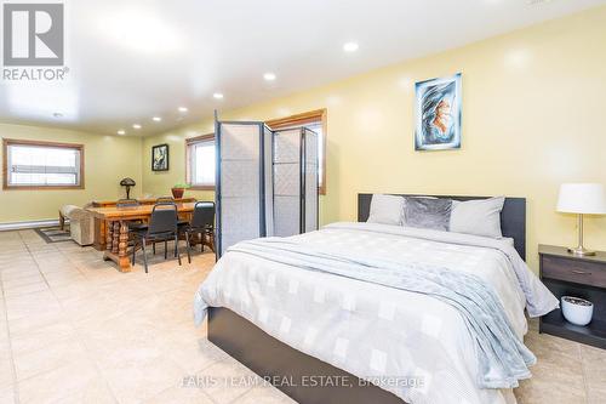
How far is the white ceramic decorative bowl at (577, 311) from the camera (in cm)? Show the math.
Edge pixels: (560, 307), (593, 307)
Real span ≈ 25.6 cm
Apparent span = 593 - 560 = 33 px
Focal length ≈ 290 px
Distance from the camera = focal length × real span / apparent span = 290 × 25.6 / 33 = 225.0 cm
